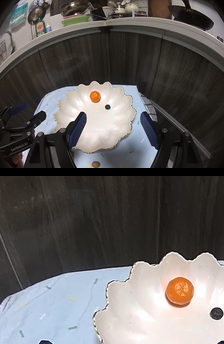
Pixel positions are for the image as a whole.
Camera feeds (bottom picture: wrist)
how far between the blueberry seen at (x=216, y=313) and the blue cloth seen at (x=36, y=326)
about 12 inches
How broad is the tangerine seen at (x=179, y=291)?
about 2 inches
